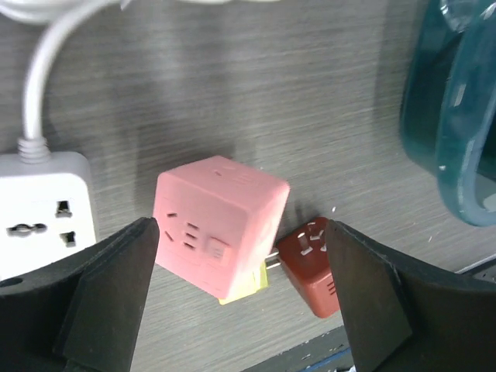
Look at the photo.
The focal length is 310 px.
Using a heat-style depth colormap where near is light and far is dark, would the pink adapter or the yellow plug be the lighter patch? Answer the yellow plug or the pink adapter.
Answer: The pink adapter
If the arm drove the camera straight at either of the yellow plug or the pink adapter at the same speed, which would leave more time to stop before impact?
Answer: The yellow plug
